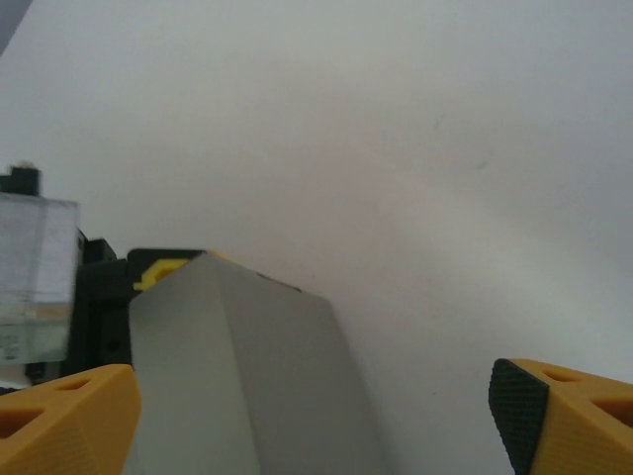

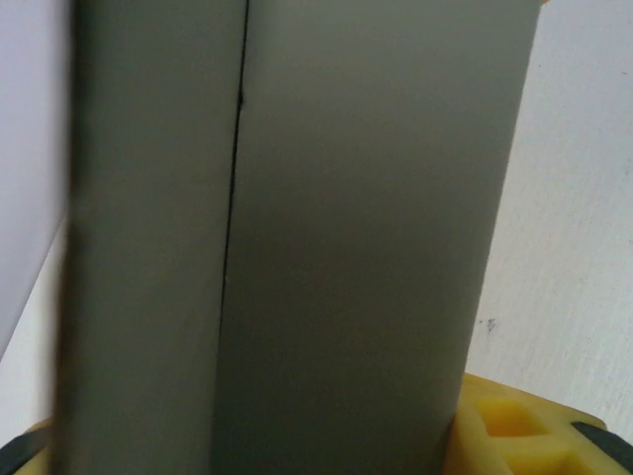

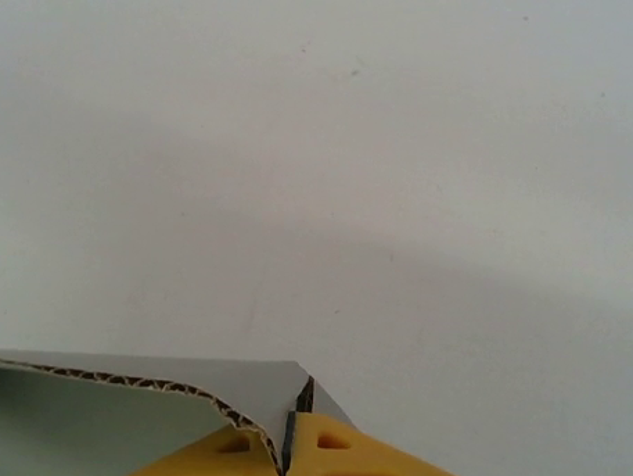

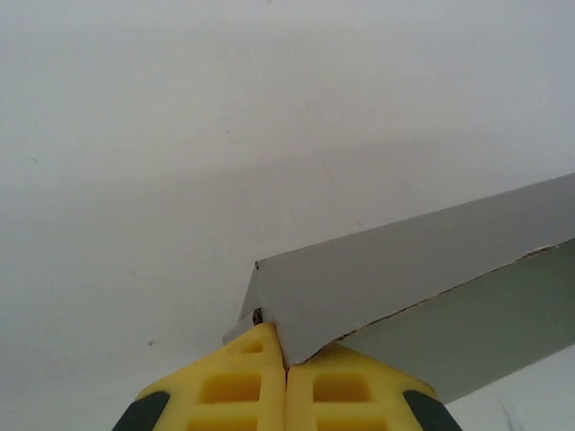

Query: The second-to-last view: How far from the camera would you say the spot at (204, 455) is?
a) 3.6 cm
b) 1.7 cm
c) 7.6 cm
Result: c
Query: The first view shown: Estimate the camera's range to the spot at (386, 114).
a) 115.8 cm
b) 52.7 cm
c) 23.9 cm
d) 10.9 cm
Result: c
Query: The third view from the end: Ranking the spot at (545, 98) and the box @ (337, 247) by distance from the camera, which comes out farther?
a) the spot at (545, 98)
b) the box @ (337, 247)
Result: a
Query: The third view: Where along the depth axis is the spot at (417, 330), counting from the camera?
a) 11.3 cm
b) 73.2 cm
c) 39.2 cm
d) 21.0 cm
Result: d
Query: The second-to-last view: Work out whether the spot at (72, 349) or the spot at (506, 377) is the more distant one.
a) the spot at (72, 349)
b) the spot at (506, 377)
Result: a
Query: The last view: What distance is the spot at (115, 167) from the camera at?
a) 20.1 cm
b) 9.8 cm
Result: a
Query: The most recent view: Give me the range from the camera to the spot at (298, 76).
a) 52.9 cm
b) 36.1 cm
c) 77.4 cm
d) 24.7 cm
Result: d
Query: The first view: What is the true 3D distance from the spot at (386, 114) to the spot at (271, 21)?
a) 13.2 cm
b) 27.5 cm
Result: a
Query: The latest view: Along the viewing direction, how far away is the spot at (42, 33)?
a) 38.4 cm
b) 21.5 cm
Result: b
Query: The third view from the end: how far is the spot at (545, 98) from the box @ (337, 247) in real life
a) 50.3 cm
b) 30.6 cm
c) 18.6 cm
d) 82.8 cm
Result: c
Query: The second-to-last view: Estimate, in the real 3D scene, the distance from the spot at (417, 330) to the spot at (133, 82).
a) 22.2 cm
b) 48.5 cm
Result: a
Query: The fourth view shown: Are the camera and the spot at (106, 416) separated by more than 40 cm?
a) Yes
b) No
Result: b
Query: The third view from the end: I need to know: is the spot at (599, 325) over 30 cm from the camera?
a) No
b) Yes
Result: a
